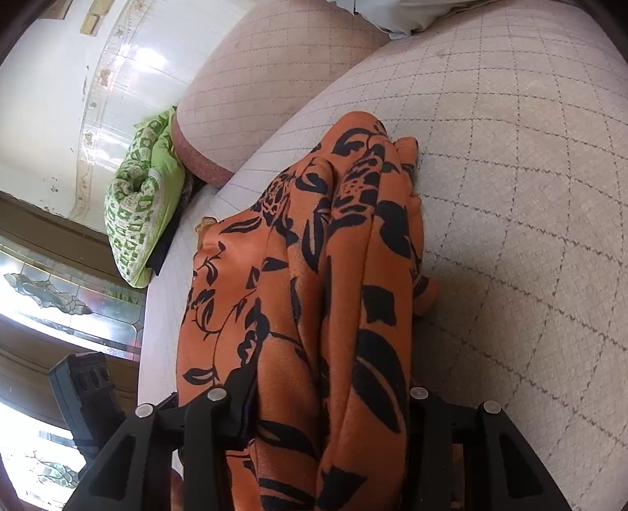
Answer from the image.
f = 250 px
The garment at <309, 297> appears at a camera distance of 9 centimetres.
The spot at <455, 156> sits 13 centimetres from the camera.
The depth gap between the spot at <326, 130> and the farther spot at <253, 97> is 12 centimetres.
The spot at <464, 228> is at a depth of 12 centimetres.
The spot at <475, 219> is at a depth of 11 centimetres.
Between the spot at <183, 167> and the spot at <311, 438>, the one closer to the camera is the spot at <311, 438>.
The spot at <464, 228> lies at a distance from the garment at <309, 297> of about 9 centimetres.
